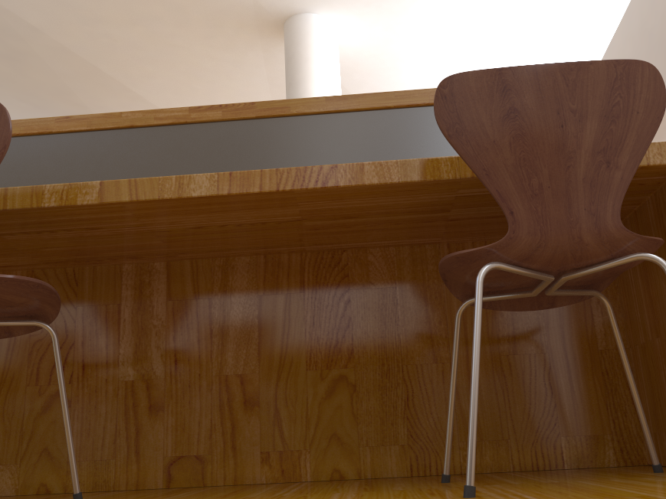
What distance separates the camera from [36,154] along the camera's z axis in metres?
1.92

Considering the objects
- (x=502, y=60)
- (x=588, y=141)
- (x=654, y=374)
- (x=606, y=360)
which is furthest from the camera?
(x=502, y=60)

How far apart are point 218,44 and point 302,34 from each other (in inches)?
37.0

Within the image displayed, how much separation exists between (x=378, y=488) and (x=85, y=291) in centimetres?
94

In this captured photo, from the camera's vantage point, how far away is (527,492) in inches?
40.1

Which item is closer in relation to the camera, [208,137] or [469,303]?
[469,303]

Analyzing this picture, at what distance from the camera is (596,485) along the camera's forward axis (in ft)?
3.54

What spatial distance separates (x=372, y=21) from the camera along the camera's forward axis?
5.25m

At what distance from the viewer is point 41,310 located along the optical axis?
1.35m

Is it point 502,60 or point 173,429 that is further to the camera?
point 502,60

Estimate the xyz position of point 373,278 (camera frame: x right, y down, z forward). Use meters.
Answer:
(0.10, 0.07, 1.72)

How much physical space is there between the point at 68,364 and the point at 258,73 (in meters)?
4.85

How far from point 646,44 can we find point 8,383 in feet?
9.87

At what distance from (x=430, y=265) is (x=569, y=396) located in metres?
0.45

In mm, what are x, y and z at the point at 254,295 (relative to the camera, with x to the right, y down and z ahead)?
(-198, 118, 1726)

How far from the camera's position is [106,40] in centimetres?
581

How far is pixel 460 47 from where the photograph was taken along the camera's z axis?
5.51 m

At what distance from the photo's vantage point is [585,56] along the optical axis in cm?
437

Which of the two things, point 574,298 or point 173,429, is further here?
point 173,429

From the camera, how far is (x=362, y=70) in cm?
597

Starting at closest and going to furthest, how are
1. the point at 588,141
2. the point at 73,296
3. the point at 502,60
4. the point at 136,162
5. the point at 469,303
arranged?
1. the point at 588,141
2. the point at 469,303
3. the point at 73,296
4. the point at 136,162
5. the point at 502,60

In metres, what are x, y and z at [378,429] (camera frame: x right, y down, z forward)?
(0.11, 0.43, 1.62)

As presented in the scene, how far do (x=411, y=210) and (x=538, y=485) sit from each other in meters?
0.61
